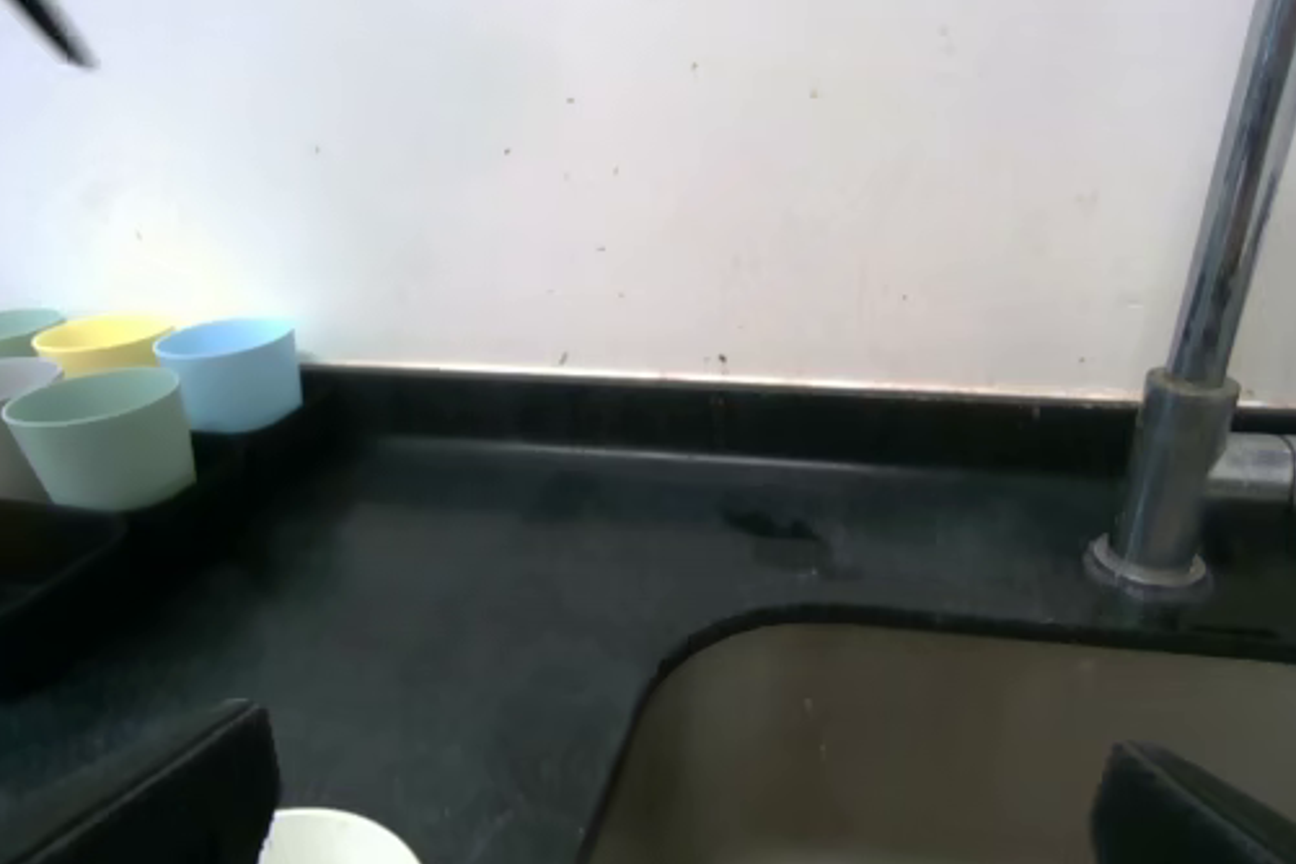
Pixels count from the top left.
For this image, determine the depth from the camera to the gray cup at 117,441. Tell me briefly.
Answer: Roughly 16.0 inches.
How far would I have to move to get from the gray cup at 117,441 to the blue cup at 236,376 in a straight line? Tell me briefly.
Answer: Straight line: 3.5 inches.
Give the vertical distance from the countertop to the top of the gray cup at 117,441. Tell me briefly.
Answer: Its top is 3.5 inches up.
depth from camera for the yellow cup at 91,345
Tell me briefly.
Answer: Depth: 21.3 inches.
